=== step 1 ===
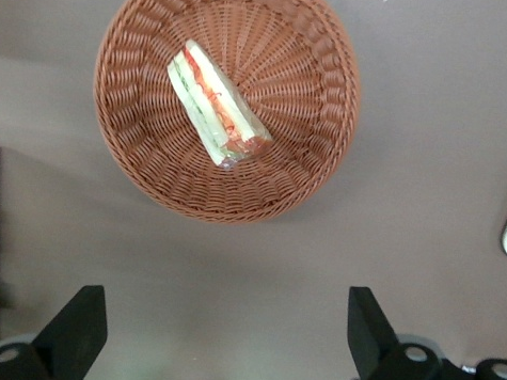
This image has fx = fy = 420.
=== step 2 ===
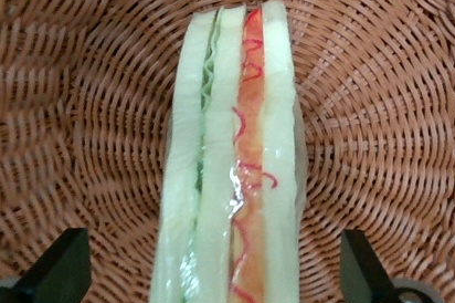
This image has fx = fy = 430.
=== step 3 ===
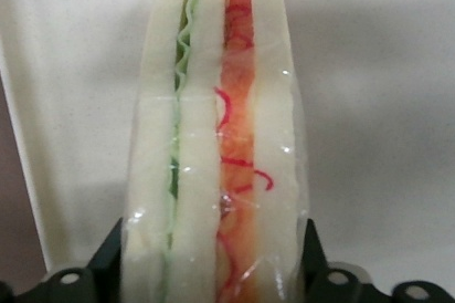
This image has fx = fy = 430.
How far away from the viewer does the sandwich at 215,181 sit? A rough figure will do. 12 cm
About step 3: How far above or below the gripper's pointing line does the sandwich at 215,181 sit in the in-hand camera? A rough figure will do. 4 cm up
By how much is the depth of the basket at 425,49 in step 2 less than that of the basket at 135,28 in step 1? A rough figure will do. 23 cm
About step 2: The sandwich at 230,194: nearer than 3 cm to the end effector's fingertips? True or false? true
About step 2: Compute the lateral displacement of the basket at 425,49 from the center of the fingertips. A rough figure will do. 10 cm to the right
